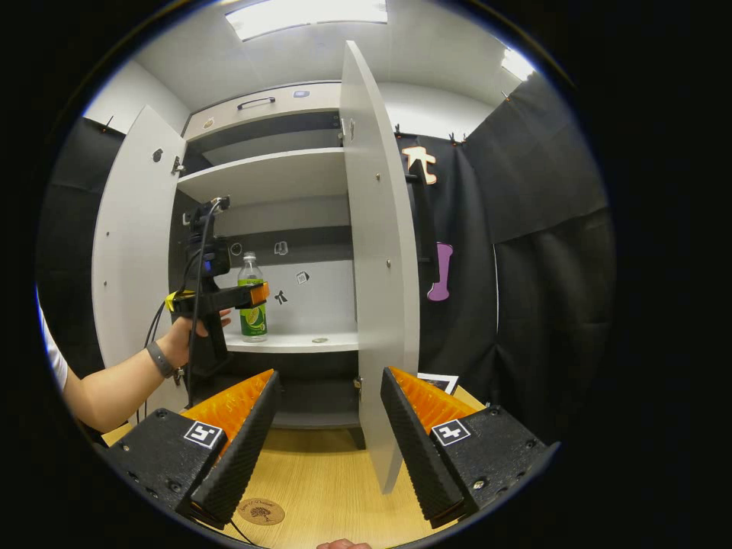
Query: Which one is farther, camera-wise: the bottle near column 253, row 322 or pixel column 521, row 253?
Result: Pixel column 521, row 253 is the more distant one.
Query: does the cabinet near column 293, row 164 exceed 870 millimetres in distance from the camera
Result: No.
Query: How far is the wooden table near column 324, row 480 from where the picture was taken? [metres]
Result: The depth is 0.337 metres.
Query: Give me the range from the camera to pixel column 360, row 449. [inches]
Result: Somewhere near 18.3 inches.
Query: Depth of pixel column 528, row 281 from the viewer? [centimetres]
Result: 94.7 centimetres, roughly.
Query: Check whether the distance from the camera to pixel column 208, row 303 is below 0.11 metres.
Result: No.
